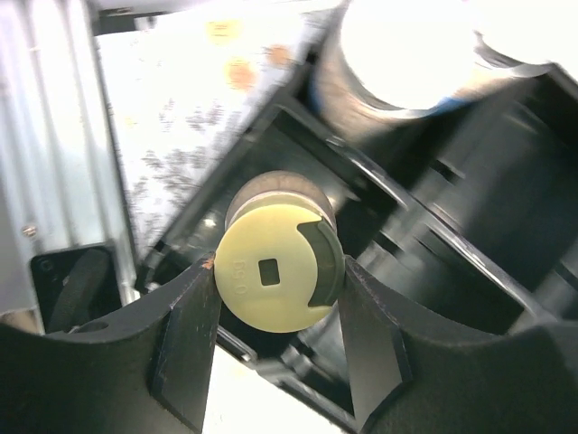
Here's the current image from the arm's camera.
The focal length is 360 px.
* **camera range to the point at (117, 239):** 29.7 centimetres
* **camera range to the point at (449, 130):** 24.8 centimetres
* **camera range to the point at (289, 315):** 13.1 centimetres
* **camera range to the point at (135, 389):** 6.6 centimetres
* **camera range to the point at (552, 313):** 24.3 centimetres
